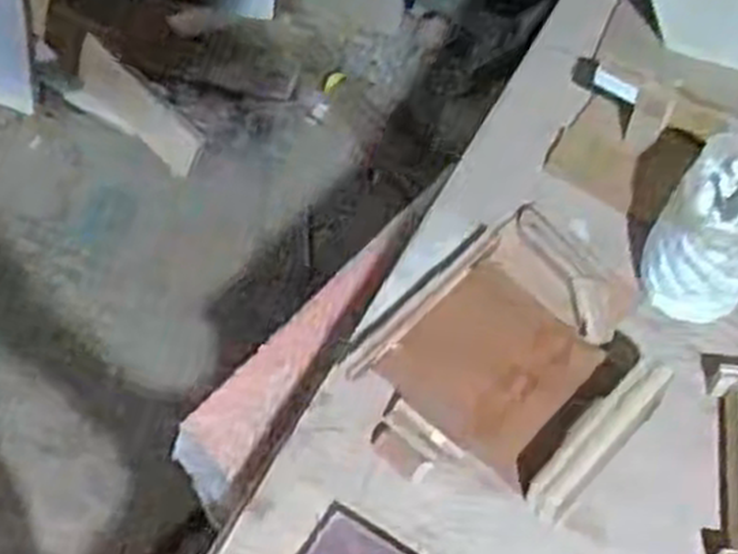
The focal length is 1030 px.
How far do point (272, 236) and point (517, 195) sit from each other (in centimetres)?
93.1

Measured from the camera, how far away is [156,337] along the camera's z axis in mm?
1497

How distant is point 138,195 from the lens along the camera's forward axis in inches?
64.20

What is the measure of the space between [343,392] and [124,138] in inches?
44.72

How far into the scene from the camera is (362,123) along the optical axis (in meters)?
1.66

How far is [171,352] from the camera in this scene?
147.7 cm

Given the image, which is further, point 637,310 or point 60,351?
point 60,351

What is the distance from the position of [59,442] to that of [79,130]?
0.54 meters

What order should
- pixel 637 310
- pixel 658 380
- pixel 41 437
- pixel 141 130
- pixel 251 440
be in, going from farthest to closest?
pixel 141 130
pixel 41 437
pixel 251 440
pixel 637 310
pixel 658 380

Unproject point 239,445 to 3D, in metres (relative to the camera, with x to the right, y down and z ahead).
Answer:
(-0.088, 0.115, 0.700)

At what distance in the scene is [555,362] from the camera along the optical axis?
600 millimetres

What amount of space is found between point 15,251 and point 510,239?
1186 mm

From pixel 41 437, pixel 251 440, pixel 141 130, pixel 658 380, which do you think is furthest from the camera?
pixel 141 130

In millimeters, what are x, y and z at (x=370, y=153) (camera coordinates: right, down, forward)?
(2, -199, 1657)

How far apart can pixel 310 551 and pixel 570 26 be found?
460 millimetres

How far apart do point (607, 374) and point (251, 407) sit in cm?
25.6

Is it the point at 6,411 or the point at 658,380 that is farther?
the point at 6,411

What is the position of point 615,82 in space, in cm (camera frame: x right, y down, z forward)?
(16.2, -12.7, 67.0)

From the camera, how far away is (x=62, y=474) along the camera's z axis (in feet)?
4.52

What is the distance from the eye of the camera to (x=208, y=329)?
1.49 meters

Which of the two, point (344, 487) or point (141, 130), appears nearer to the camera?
point (344, 487)

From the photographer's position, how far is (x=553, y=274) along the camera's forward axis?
0.65 m

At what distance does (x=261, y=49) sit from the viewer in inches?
65.20
